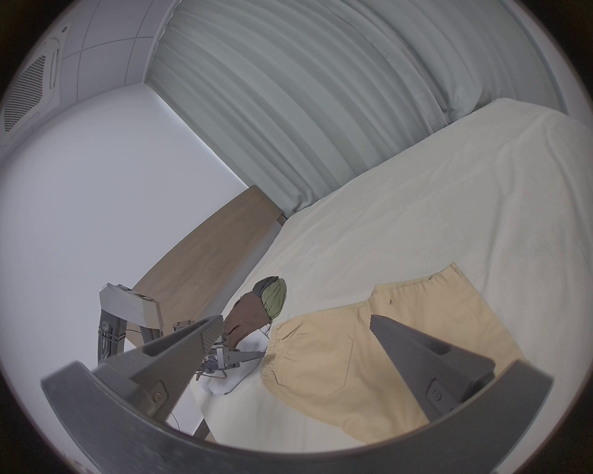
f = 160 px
From the camera, how far is point (168, 184)? [mm] Roughly is fine.
1000 millimeters
Which one is less deep in the scene, point (316, 170) or point (324, 119)?
point (324, 119)
How much farther off is point (260, 171) than point (363, 318)? [mm] Roughly is fine.
1053 millimeters
Could you check if point (287, 236) is closer to the camera than 2600 millimeters?
yes
How far is point (293, 146) from where the picture was taken? [mm] Roughly is fine.
1137 millimeters
Length of the straight line joining point (287, 236) and point (293, 146)? [mm] Roughly is fine.
696 millimeters
